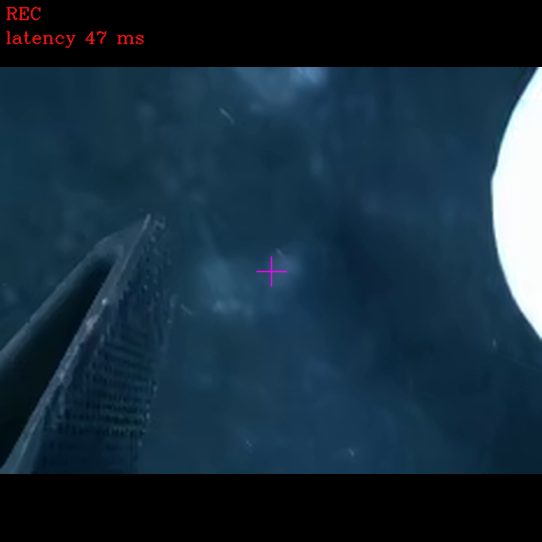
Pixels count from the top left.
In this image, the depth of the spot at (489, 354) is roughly 18.6 cm.
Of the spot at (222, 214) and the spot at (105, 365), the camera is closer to the spot at (105, 365).
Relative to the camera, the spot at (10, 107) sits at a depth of 18.1 cm.
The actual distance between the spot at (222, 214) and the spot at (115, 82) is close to 3.8 cm.
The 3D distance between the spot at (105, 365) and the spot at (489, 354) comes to 11.7 cm.
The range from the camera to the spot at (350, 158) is 17.6 cm.
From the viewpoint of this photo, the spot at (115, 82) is 17.7 cm away.
